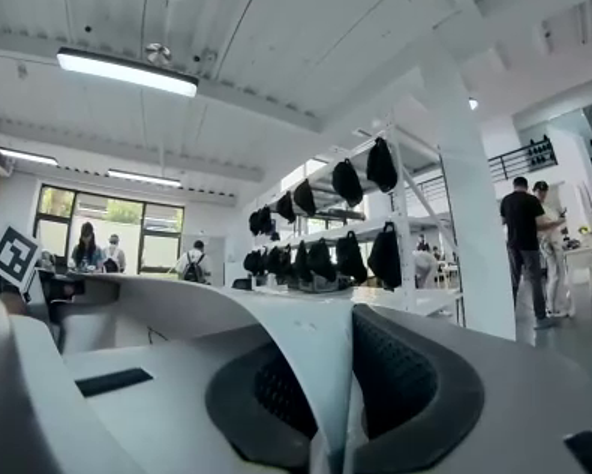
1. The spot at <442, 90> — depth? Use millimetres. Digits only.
1059
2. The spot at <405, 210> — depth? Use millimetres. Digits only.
856
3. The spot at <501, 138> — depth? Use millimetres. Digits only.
4528
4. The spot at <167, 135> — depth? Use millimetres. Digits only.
2841
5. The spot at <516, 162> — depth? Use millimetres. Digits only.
4295
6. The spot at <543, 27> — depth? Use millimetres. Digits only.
1637
